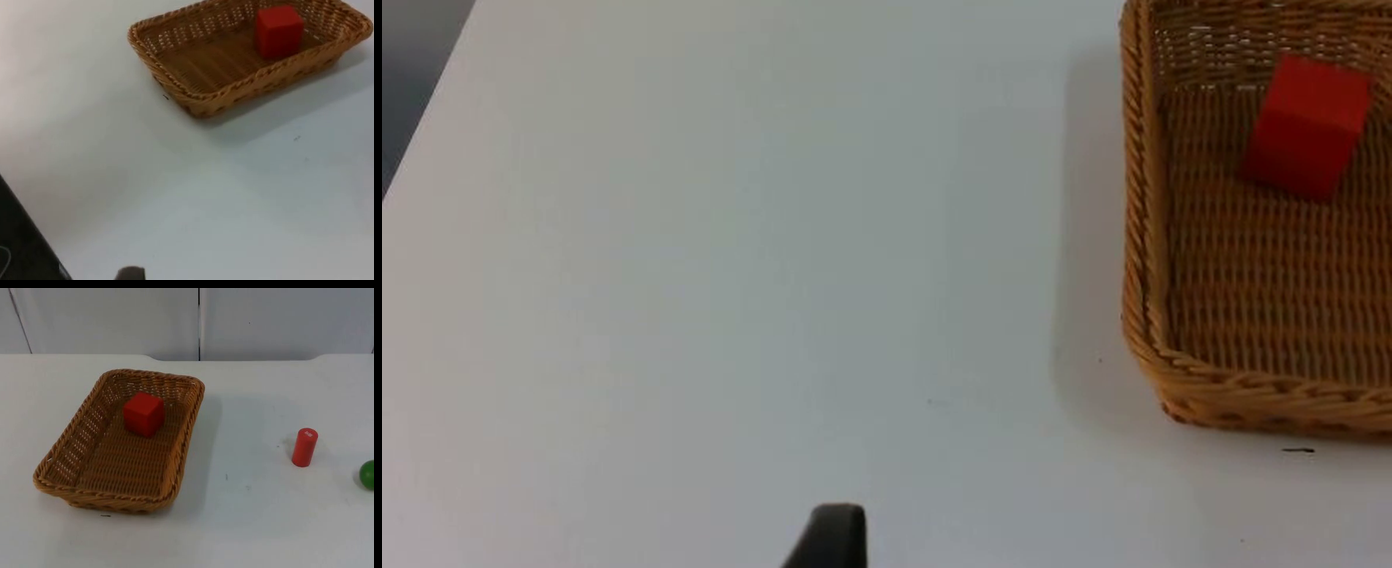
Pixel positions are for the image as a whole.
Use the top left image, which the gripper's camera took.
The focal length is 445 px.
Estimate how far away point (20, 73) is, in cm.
66.6
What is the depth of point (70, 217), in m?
0.484
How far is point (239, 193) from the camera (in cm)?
49.2
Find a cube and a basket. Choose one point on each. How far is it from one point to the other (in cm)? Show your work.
Cube: pixel (279, 31), depth ≈ 59.3 cm
Basket: pixel (157, 64), depth ≈ 55.6 cm
Offset in the image plane ≈ 16.8 cm
Depth offset = 59.3 − 55.6 = 3.7 cm
Straight-line distance = √(offset in the image plane² + depth offset²) = √(16.8² + 3.7²) = 17.2 cm
